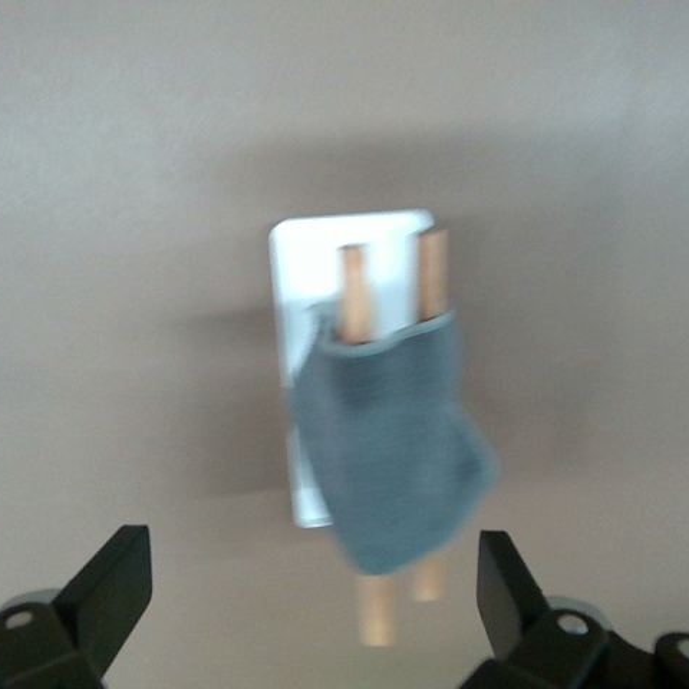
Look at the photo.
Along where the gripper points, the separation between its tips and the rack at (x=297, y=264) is 222 millimeters.
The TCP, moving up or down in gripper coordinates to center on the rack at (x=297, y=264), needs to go 101 millimeters up.
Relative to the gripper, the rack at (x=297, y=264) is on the left.
